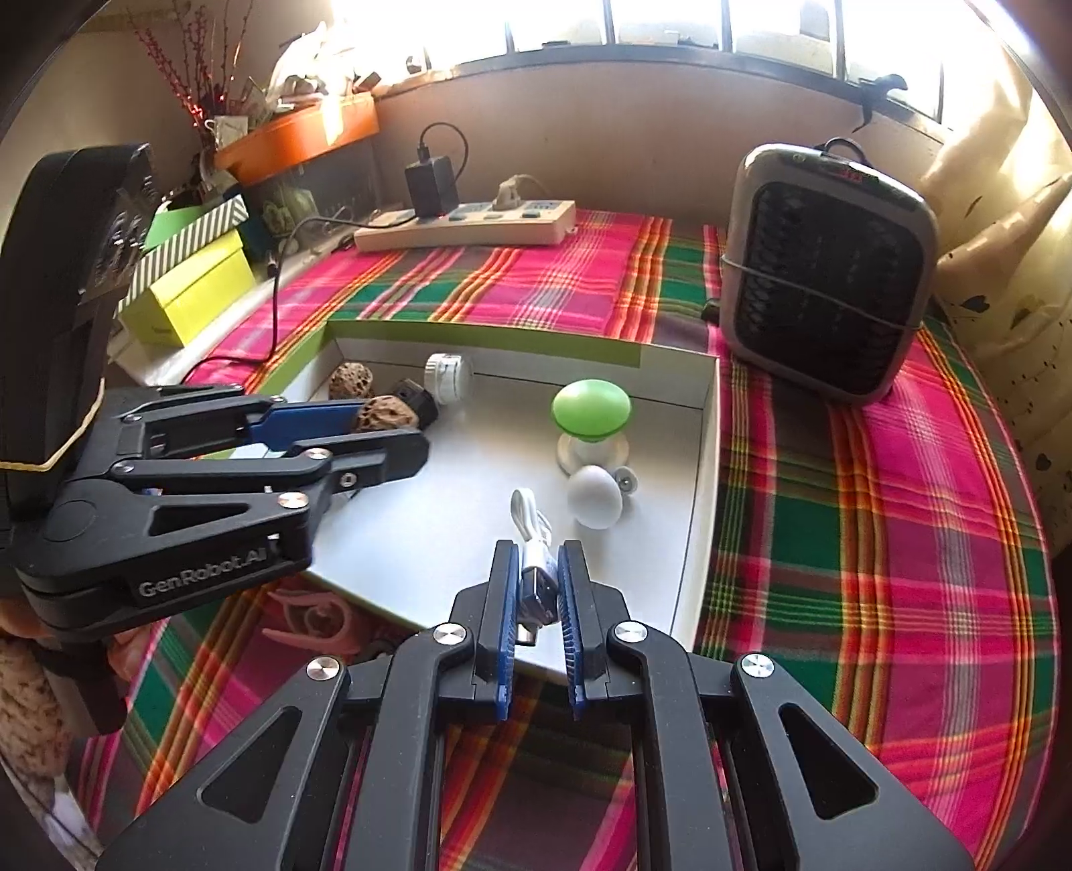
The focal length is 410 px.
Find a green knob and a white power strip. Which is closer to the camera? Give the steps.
Green knob: at (589, 409), depth ≈ 16.4 cm
White power strip: at (537, 222), depth ≈ 34.3 cm
Depths: 16.4 < 34.3
Closer: green knob
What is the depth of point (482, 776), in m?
0.107
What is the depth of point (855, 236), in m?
0.127
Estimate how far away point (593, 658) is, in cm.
7.1
